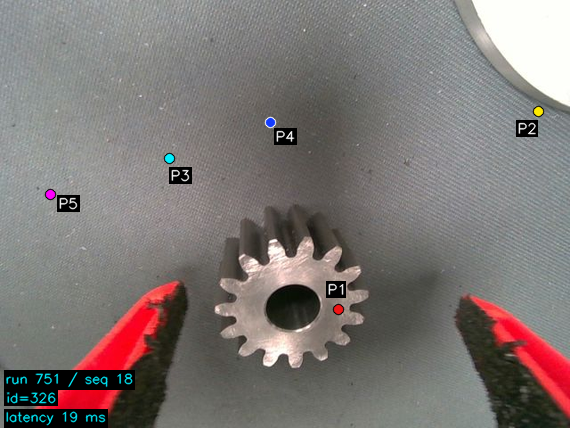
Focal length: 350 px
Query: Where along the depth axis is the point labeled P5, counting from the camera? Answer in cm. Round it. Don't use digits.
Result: ten centimetres
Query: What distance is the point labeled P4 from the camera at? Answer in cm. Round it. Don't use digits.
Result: ten centimetres
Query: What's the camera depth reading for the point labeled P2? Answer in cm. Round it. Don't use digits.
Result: eleven centimetres
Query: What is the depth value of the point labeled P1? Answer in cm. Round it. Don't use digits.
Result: nine centimetres
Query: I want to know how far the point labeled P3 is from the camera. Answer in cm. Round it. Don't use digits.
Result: ten centimetres
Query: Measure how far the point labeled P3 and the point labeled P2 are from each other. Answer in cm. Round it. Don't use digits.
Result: eleven centimetres
